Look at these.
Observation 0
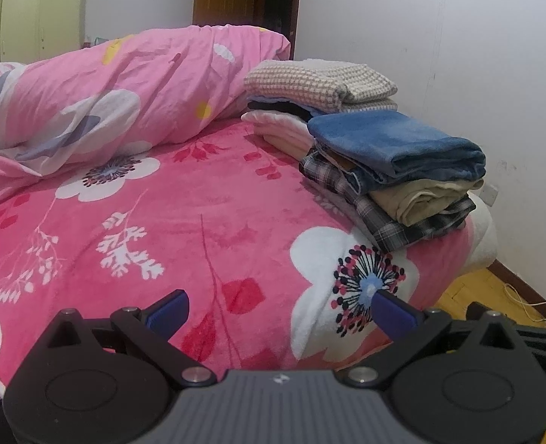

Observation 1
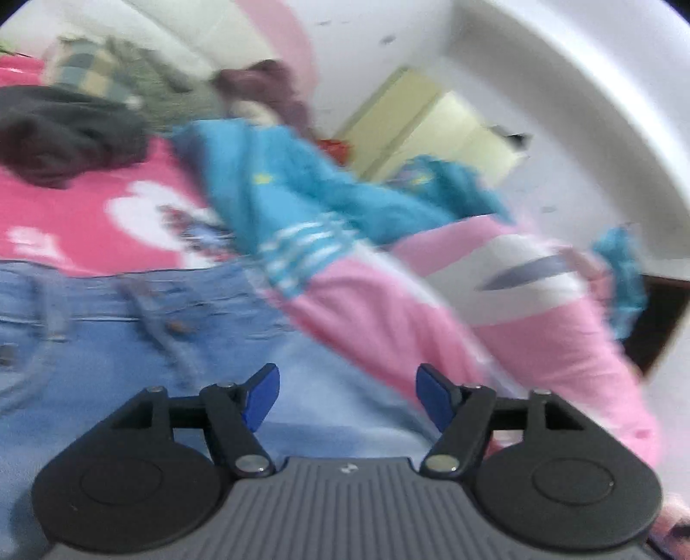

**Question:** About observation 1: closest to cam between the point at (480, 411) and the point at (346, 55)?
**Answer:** point at (480, 411)

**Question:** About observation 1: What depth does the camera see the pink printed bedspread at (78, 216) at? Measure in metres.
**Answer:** 0.204

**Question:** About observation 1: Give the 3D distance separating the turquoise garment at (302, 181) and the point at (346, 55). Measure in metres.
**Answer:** 1.305

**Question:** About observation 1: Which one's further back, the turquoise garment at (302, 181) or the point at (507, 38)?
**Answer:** point at (507, 38)

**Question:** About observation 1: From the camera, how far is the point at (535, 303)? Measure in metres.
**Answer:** 0.381

